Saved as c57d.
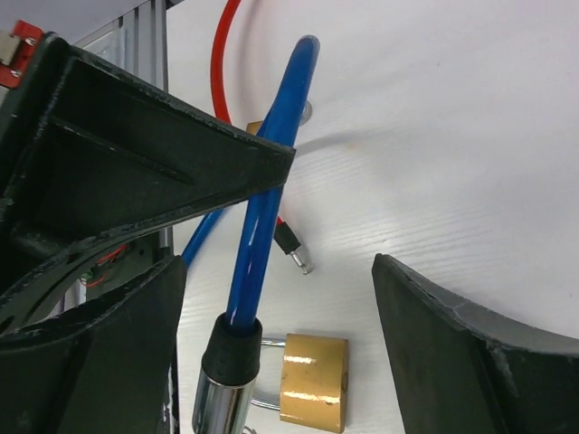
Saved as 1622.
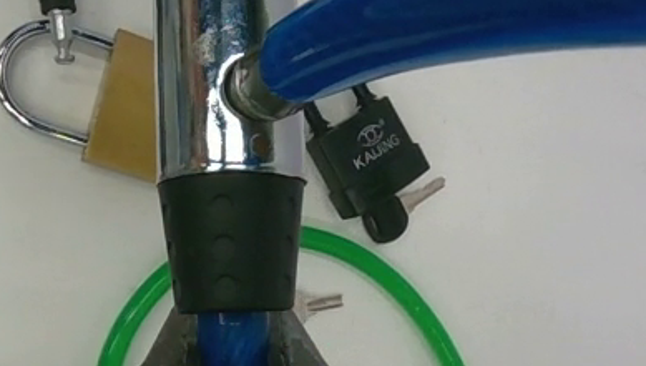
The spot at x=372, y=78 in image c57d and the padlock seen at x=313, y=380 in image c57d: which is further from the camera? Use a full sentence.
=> Of the spot at x=372, y=78 in image c57d and the padlock seen at x=313, y=380 in image c57d, the one with the larger depth is the spot at x=372, y=78 in image c57d.
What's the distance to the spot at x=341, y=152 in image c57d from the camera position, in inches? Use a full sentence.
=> The camera is separated from the spot at x=341, y=152 in image c57d by 14.0 inches.
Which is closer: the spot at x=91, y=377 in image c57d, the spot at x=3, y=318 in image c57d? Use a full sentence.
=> Depth-wise, of the spot at x=91, y=377 in image c57d and the spot at x=3, y=318 in image c57d, the nearer is the spot at x=91, y=377 in image c57d.
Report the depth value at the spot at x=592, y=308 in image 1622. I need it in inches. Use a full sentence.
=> The spot at x=592, y=308 in image 1622 has a depth from the camera of 19.4 inches.
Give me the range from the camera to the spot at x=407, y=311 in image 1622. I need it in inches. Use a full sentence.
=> The spot at x=407, y=311 in image 1622 is at a depth of 16.2 inches.
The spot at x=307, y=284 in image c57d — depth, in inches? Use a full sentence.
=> The distance between the lens and the spot at x=307, y=284 in image c57d is 13.3 inches.
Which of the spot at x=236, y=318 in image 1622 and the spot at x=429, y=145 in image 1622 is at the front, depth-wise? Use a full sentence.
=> Weighing the spot at x=236, y=318 in image 1622 against the spot at x=429, y=145 in image 1622 for camera distance, the nearer is the spot at x=236, y=318 in image 1622.
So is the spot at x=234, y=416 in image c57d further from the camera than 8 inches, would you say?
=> nope
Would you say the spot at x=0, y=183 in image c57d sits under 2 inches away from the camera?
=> nope
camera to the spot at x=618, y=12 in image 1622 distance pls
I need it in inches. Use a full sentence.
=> Seen from the camera, the spot at x=618, y=12 in image 1622 lies at a depth of 2.2 inches.
